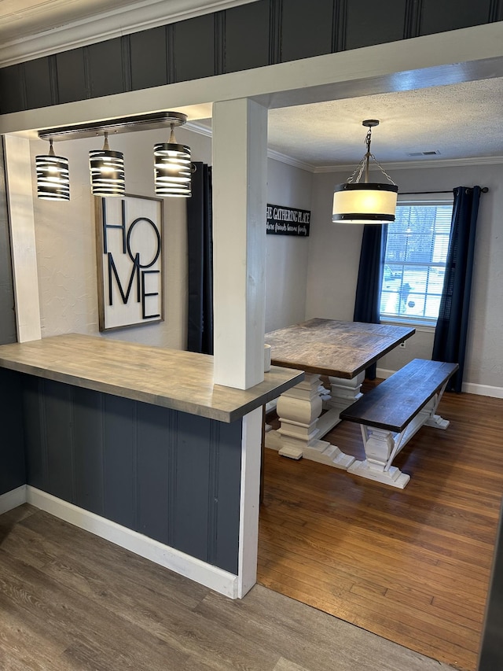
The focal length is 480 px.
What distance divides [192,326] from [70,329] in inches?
42.8

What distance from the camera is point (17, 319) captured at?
2461mm

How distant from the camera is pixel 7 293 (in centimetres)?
241

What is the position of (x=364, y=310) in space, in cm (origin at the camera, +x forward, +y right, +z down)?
(554, 131, -29)

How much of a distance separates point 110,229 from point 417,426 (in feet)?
9.11

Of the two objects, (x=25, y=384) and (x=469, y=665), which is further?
(x=25, y=384)

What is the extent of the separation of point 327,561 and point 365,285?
147 inches

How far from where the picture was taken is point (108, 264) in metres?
2.95

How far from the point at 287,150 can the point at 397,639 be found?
13.8ft

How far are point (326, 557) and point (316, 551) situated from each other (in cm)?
6

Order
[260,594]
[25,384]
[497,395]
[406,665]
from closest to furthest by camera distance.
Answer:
[406,665] < [260,594] < [25,384] < [497,395]

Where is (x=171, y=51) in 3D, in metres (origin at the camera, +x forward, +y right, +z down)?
(1.76, -0.29, -1.05)

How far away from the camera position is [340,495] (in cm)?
294

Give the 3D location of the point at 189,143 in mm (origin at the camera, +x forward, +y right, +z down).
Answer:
(3605, -466, -1450)

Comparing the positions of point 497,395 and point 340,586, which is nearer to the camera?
point 340,586

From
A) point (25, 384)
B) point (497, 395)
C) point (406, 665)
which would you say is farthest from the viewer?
point (497, 395)

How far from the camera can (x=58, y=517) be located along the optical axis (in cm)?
254

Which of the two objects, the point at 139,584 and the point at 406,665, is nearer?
the point at 406,665

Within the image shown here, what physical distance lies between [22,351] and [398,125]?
3008 millimetres

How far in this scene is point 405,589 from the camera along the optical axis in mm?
2121

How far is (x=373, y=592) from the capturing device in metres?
2.09

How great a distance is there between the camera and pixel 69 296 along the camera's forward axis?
275cm

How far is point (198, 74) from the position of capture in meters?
1.71
